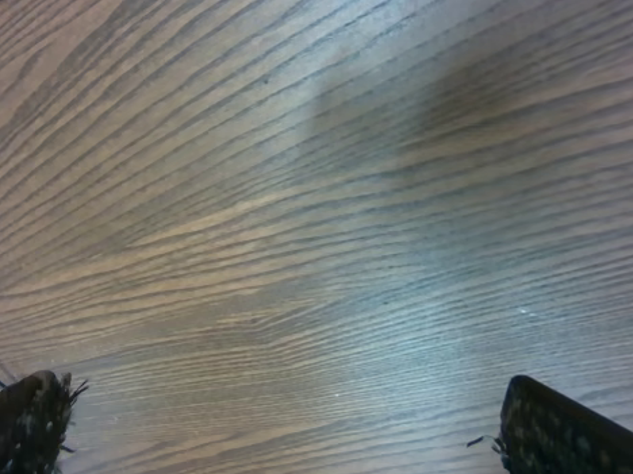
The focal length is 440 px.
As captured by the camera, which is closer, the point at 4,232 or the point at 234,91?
the point at 234,91

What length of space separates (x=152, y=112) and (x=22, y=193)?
119mm

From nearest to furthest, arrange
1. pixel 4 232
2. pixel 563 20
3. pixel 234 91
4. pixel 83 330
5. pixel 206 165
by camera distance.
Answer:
1. pixel 563 20
2. pixel 234 91
3. pixel 206 165
4. pixel 4 232
5. pixel 83 330

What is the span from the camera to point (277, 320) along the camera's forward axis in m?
0.273

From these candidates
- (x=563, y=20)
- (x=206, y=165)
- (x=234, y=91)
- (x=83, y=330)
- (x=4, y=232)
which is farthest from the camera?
(x=83, y=330)

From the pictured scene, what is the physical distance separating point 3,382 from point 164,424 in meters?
0.157

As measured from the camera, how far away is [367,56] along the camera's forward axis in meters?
0.199

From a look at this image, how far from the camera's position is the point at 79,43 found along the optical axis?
223 mm

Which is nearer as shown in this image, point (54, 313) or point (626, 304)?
point (626, 304)

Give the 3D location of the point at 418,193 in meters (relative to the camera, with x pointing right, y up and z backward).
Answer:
(0.050, 0.021, -0.221)

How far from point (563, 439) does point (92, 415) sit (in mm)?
381

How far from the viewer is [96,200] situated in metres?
0.264

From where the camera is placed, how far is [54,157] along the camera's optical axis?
257mm

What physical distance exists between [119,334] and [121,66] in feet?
0.610

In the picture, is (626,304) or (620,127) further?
(626,304)

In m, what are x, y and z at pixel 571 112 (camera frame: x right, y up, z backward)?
(0.108, 0.053, -0.192)

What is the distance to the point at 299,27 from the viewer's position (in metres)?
0.199

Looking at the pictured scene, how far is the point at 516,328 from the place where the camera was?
0.789 ft

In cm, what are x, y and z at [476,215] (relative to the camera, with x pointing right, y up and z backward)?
(7.8, 1.1, -21.9)

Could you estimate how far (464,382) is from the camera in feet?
0.861

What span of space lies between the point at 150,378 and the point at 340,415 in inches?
5.63

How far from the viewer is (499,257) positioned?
8.88 inches

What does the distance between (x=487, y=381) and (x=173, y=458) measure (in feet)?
0.852
